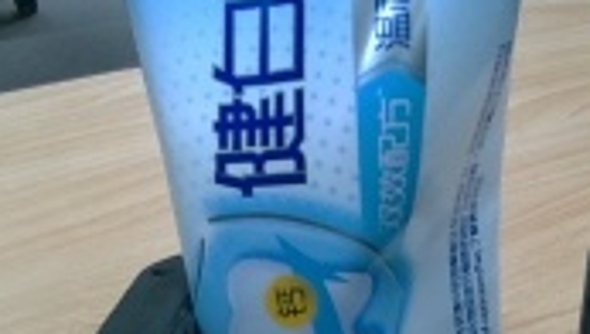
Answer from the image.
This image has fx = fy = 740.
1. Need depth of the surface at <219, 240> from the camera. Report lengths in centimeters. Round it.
Its depth is about 7 centimeters.
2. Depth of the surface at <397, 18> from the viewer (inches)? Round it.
Looks like 3 inches.
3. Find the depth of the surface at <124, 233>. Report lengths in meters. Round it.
It's 0.30 meters away.
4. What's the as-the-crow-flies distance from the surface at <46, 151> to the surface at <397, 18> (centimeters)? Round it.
The distance is about 30 centimeters.
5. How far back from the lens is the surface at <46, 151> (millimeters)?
Estimated at 351 millimeters.
